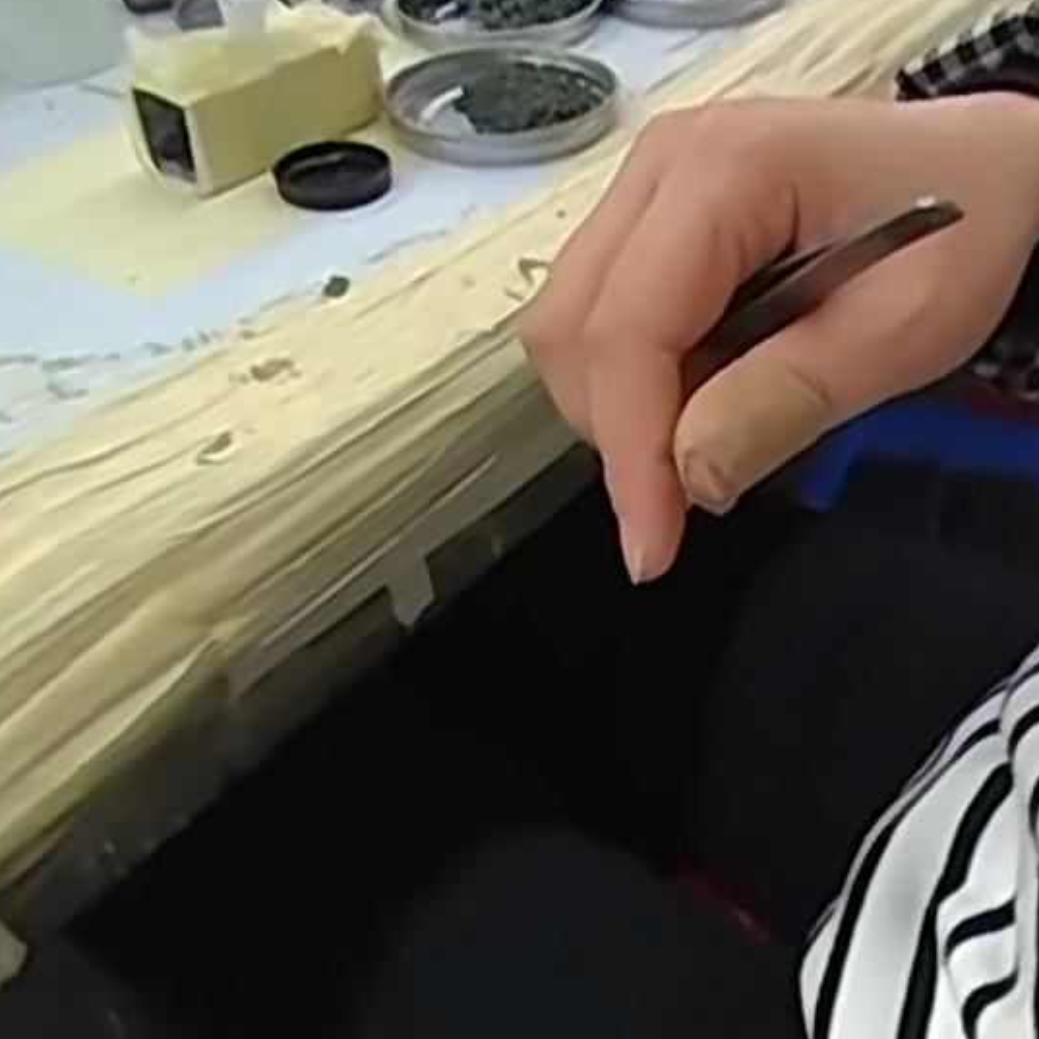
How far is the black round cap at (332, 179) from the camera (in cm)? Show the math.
Endpoints: (273, 180), (391, 168)
Physical span ~ 3.8 cm
Apparent span = sqrt((391 - 273)**2 + (180 - 168)**2) = 119 px
Focal length ~ 1430 px
Depth = focal length * physical span / apparent span = 1430 * 3.8 / 119 = 45.7 cm
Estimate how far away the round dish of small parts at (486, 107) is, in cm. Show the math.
Endpoints: (384, 107), (618, 107)
Physical span ~ 8.2 cm
Apparent span = 618 - 384 = 234 px
Depth = focal length * physical span / apparent span = 1430 * 8.2 / 234 = 50.1 cm
